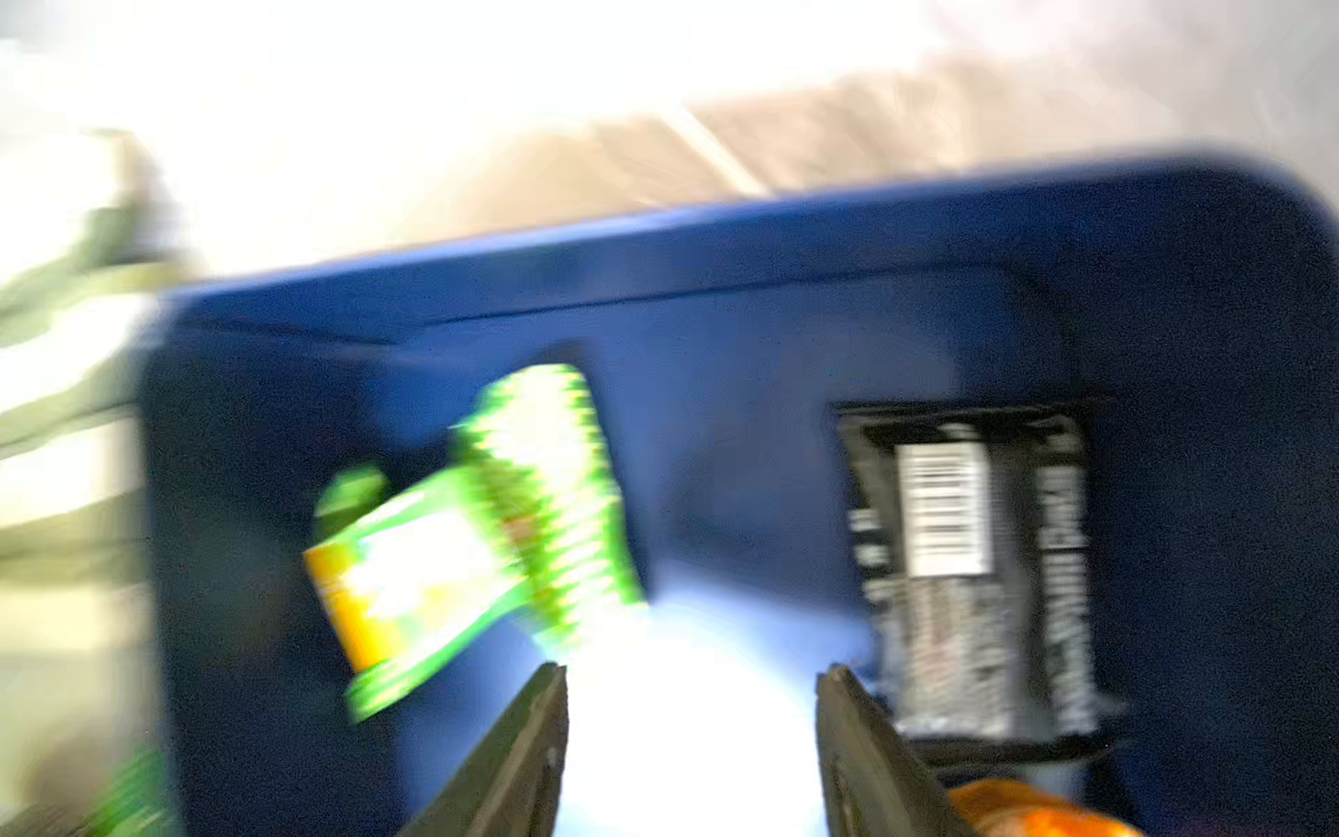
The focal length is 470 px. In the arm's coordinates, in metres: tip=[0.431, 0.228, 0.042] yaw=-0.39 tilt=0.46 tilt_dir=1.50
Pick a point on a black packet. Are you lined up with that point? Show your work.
Black packet: pixel (969, 480)
Going straight down, the gripper lands at: (698, 619)
Error right in the image ≈ 0.061 m
Error up in the image ≈ 0.039 m
Image right, in the arm's axes = (cos(yaw), sin(yaw)) = (cos(-0.39), sin(-0.39)) = (0.925, -0.380)
Image up, in the arm's axes = (-sin(yaw), cos(yaw)) = (0.380, 0.925)
Move = error right * image right + error up * image up = 0.061 * (0.925, -0.380) + 0.039 * (0.380, 0.925) = (0.071, 0.013) m
Target = tip + move = (0.431, 0.228) + (0.071, 0.013) = (0.502, 0.241) m
Distance to move = sqrt(0.071^2 + 0.013^2) = 0.072 m
Lined up (within 0.02 m)? 0.072 >= 0.02, so no
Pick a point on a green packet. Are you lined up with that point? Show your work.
Green packet: pixel (495, 538)
Going straight down, the gripper lands at: (698, 619)
Error right in the image ≈ -0.048 m
Error up in the image ≈ 0.022 m
Image right, in the arm's axes = (cos(yaw), sin(yaw)) = (cos(-0.39), sin(-0.39)) = (0.925, -0.380)
Image up, in the arm's axes = (-sin(yaw), cos(yaw)) = (0.380, 0.925)
Move = error right * image right + error up * image up = -0.048 * (0.925, -0.380) + 0.022 * (0.380, 0.925) = (-0.036, 0.039) m
Target = tip + move = (0.431, 0.228) + (-0.036, 0.039) = (0.395, 0.267) m
Distance to move = sqrt((-0.036)^2 + 0.039^2) = 0.053 m
Lined up (within 0.02 m)? 0.053 >= 0.02, so no
